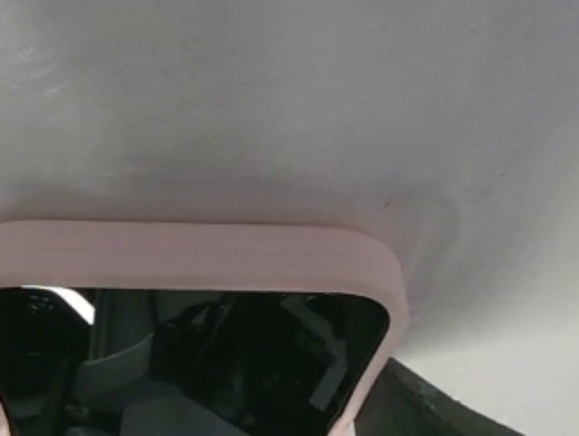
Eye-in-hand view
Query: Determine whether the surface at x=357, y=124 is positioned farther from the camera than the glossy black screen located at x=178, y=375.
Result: no
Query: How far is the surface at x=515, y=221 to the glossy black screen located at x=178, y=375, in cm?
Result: 5.9
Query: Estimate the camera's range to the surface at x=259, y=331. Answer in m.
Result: 0.110
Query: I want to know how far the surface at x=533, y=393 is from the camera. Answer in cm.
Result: 15.3
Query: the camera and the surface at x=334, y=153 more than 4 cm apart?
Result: yes
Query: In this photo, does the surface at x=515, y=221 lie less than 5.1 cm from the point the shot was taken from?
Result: no
